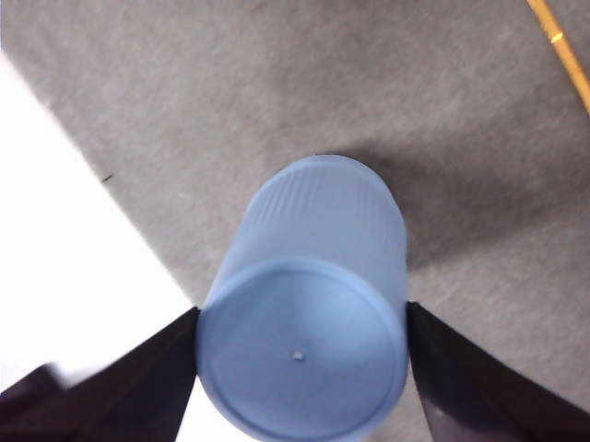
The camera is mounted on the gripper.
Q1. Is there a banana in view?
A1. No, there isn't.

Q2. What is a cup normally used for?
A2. A cup is normally used for holding drinks.

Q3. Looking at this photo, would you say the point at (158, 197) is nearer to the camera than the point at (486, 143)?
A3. No

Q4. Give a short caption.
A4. Blue cup between dark gripper fingers

